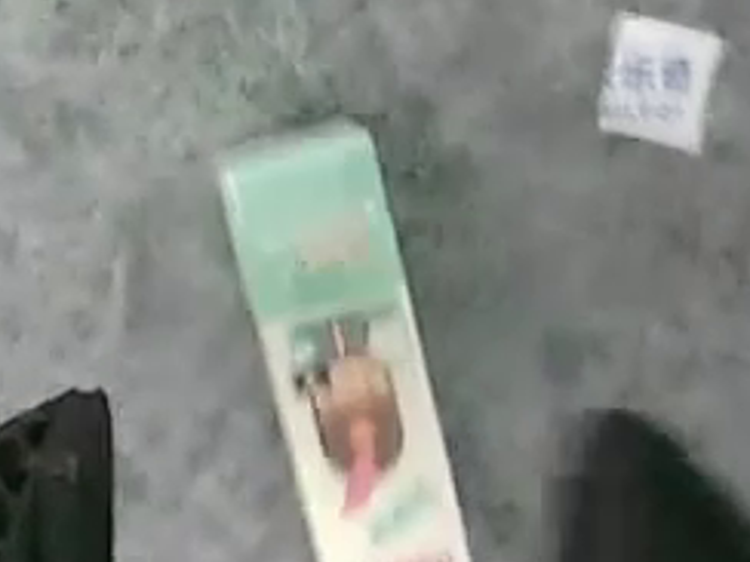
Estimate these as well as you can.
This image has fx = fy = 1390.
Determine the distance from the white paper scrap near (656, 81) to the small green eraser near (355, 400). Tell me briefly.
5.2 centimetres
Estimate the distance between the camera and the small green eraser. Answer in a sentence.
It's about 16.0 centimetres away.
What is the depth value of the white paper scrap? Tell me briefly.
Close to 16.6 centimetres.
What's the actual width across the white paper scrap? Answer in a sentence.
That'd be about 1.3 centimetres.
